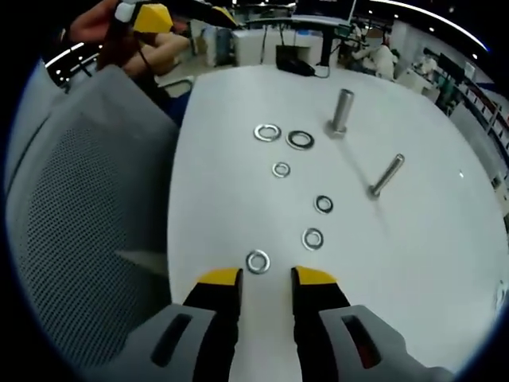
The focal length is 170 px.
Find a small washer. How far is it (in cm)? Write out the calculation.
Position in the image: (257, 260)
Edge pixels: (246, 261), (270, 261)
Apparent size = 270 − 246 = 24 px
Physical size ≈ 1.9 cm
Distance = focal length × physical size ÷ apparent size = 170 × 1.9 ÷ 24 = 13.5 cm
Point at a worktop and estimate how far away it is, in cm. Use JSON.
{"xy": [223, 208], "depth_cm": 15.7}
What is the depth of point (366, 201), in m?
0.15
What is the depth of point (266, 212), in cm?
15.3
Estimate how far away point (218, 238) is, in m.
0.14
